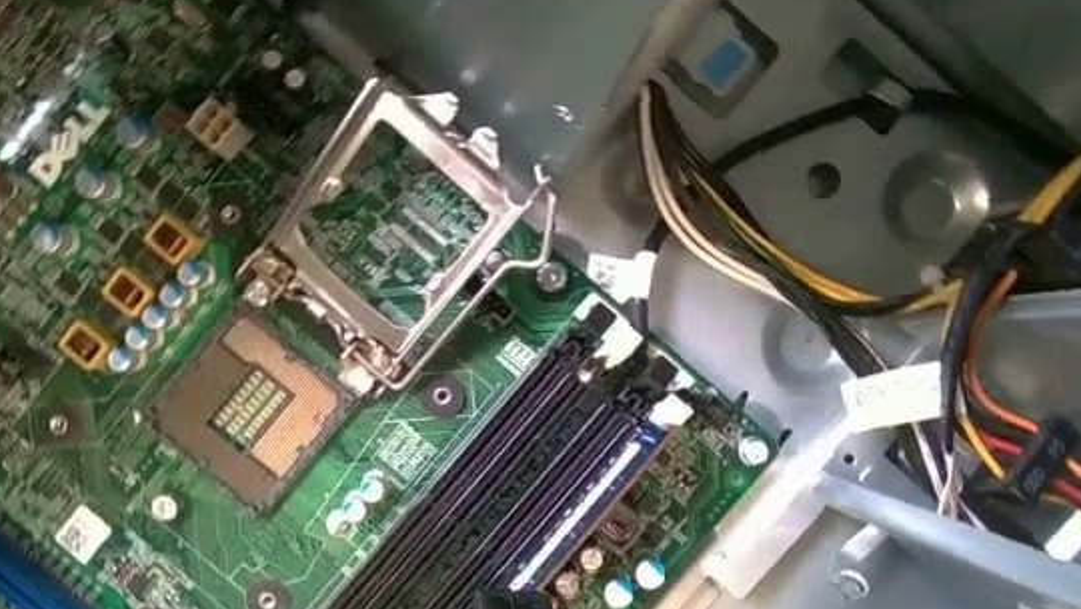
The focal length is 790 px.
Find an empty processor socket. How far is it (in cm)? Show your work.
Pixel: (267, 401)
Endpoints: (194, 363), (309, 460)
Size in pixels = sqrt((309 - 194)**2 + (460 - 363)**2) = 150 px
Real size ~ 4.0 cm
Depth = focal length * real size / size in pixels = 790 * 4.0 / 150 = 21.1 cm
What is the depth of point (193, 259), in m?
0.211
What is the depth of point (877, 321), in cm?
21.3
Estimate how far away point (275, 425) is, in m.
0.213
